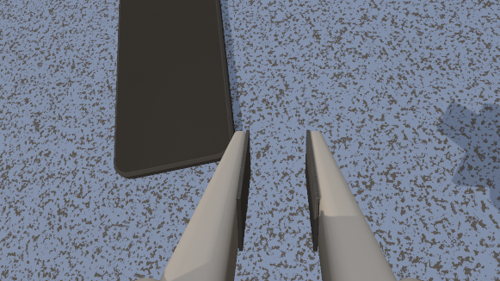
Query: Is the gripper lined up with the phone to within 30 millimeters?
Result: no
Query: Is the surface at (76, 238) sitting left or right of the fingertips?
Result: left
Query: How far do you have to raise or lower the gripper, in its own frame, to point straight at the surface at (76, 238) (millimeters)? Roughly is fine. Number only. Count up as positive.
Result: -107
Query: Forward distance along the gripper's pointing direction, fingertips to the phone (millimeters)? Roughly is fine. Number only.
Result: 149
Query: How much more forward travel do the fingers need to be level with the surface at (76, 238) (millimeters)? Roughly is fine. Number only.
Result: 88
